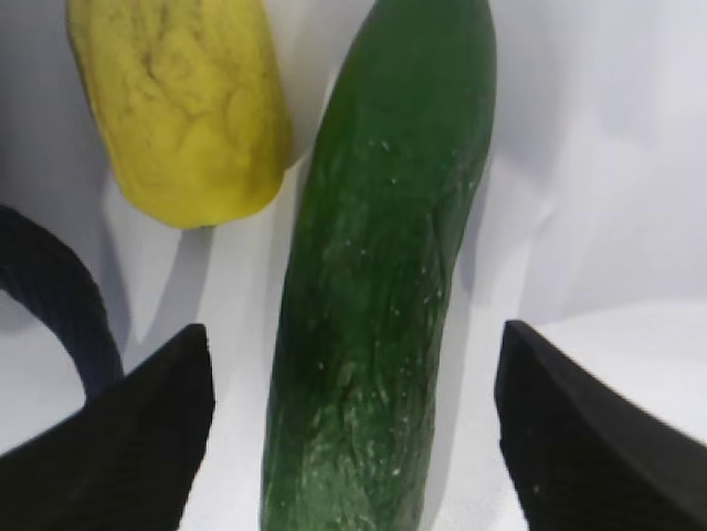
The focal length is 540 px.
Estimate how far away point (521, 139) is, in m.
0.134
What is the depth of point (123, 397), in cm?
8.7
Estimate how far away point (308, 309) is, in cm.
11.4
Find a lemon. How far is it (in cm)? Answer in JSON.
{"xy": [181, 106], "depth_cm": 11.2}
